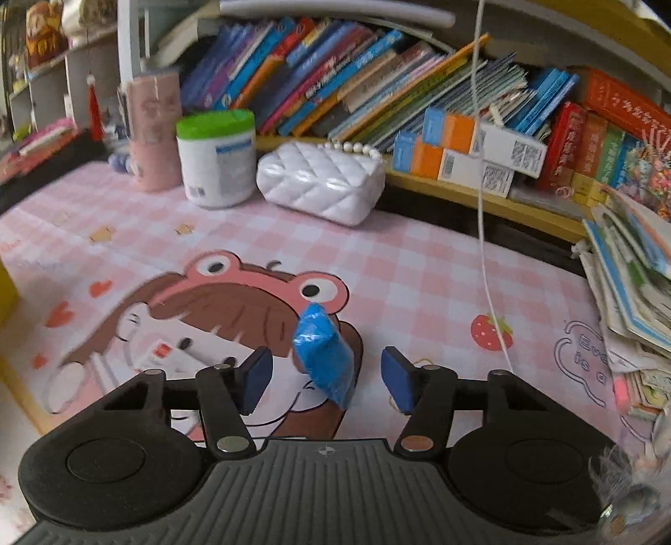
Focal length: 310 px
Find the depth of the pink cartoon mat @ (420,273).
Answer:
10.7 in
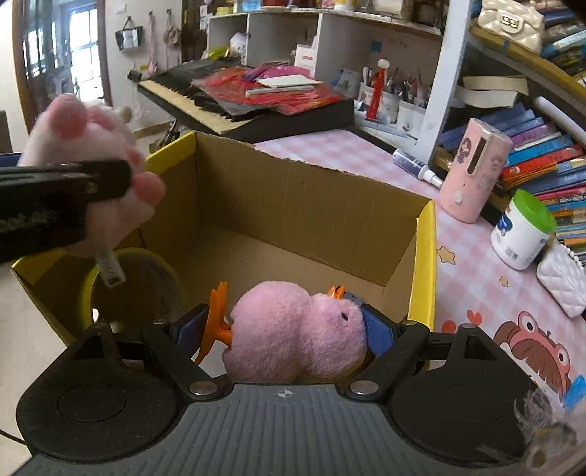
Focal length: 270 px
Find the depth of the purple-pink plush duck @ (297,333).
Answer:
4.3 in
